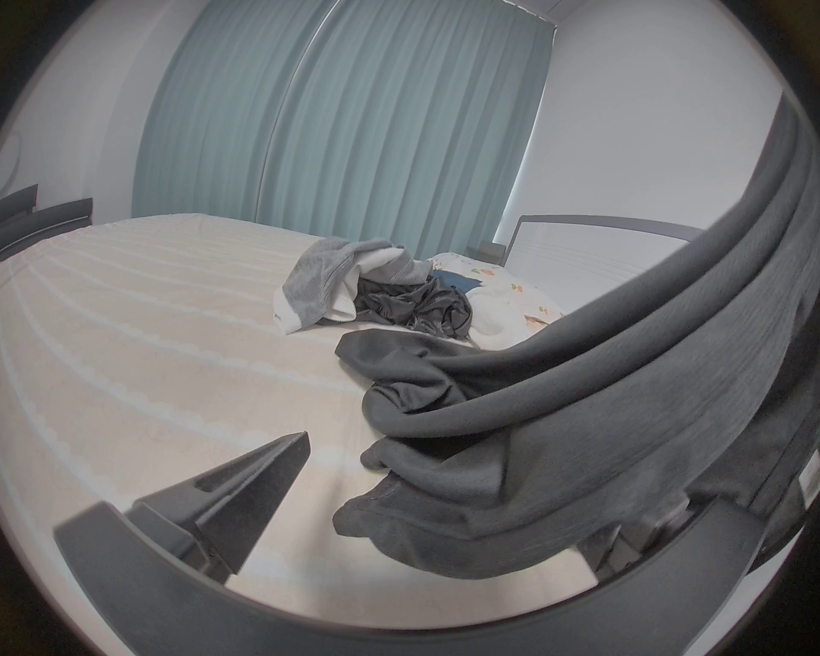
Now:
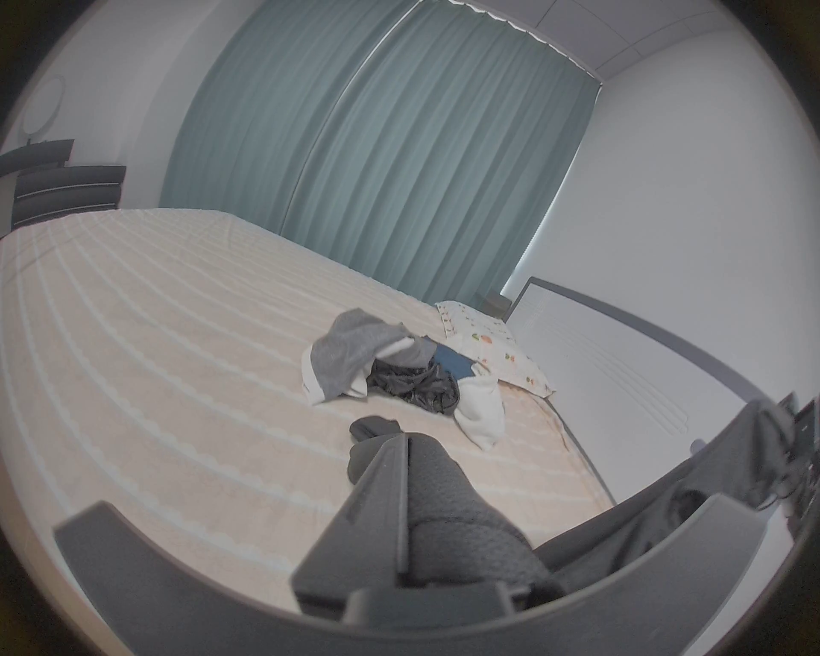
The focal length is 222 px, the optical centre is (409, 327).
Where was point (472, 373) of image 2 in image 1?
[481, 285]
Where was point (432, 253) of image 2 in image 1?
[414, 212]
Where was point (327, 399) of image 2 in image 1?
[304, 326]
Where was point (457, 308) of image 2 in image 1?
[450, 257]
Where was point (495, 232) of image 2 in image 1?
[475, 181]
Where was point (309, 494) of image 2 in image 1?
[272, 434]
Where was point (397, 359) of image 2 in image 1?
[387, 273]
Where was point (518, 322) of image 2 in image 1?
[517, 262]
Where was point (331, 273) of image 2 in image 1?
[310, 242]
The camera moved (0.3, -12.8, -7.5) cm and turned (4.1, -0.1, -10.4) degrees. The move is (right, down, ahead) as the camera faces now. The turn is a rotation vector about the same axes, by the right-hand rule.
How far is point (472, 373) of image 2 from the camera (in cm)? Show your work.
Same point in image 1: (481, 285)
Lens distortion: small
With the camera's turn undone = (481, 285) rotated by (-4.1, 0.1, 10.4) degrees = (486, 315)
Disparity in y = 315 - 373 = -58 px
Pixels from centre = 315 - 327 = -12 px
Depth = (focal length * move down - pixels from centre * move ahead) / disparity = (222 * (-12.8) - (-12) * (-7.5)) / (-58) = (-2841.6 - 90) / (-58) = -2931.6 / (-58) = 50.5 cm
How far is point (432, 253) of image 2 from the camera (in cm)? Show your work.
Same point in image 1: (414, 212)
Lens distortion: too large to triangulate
Estimated depth ≈ 153.0 cm
